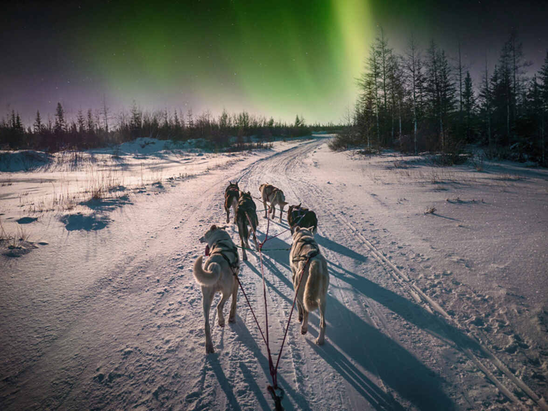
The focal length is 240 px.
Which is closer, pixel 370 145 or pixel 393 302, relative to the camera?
pixel 393 302

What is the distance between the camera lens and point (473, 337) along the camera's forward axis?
287 centimetres

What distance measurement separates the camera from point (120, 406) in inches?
92.6

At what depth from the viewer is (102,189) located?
1176cm

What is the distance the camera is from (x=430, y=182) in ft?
37.9

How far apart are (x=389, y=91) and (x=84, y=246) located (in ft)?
106

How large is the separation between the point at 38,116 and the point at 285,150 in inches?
1940

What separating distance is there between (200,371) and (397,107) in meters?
34.8

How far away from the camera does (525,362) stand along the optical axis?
2483mm

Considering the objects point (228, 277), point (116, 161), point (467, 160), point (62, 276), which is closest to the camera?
point (228, 277)

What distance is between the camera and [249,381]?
255cm

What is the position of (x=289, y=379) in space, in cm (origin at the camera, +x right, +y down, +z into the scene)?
(17, 183, 253)

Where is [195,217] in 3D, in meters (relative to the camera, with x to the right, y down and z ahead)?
(-2.52, 0.38, 7.92)

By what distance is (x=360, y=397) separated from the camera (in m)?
2.32

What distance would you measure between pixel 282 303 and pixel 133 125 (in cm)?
5671

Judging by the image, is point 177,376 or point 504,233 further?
point 504,233

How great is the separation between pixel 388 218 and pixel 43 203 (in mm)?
11977

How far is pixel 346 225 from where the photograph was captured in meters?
6.92

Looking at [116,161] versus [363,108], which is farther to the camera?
[363,108]

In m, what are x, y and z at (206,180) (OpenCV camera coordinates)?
(-4.16, -1.55, 15.18)

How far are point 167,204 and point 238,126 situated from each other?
53030 millimetres

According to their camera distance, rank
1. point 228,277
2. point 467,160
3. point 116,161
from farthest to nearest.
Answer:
point 116,161 > point 467,160 > point 228,277

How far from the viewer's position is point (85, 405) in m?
2.35
